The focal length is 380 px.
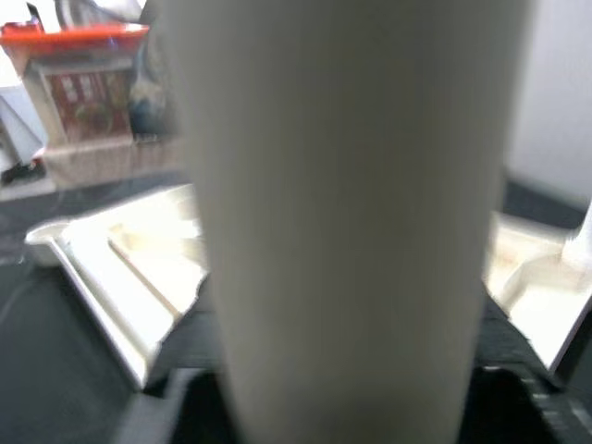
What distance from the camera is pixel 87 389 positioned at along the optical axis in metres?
0.281

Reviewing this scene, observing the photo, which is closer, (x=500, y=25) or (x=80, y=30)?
(x=500, y=25)

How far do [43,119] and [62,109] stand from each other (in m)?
0.052

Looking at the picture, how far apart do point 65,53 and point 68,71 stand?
0.043 m

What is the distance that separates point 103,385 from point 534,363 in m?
0.304

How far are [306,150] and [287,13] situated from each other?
0.016 meters

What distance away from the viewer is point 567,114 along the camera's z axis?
47.1cm

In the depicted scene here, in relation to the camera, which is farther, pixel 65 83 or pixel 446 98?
pixel 65 83

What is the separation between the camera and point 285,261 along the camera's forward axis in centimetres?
5.4

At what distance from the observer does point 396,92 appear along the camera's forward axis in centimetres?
4.4

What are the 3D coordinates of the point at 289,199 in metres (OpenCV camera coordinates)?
(-0.001, -0.003, 0.050)

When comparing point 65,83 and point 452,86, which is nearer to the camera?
point 452,86

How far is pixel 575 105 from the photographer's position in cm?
46.0

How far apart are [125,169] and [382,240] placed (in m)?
1.110

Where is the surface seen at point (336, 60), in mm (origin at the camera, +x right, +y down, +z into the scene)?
(5, -19, 43)

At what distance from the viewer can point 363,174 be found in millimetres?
47

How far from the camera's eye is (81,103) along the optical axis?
3.220ft

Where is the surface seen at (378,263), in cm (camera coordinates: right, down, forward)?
(1.2, 0.6, 5.2)

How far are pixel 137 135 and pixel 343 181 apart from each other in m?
1.107

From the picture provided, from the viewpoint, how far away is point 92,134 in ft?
3.352

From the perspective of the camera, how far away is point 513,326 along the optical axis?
71 mm
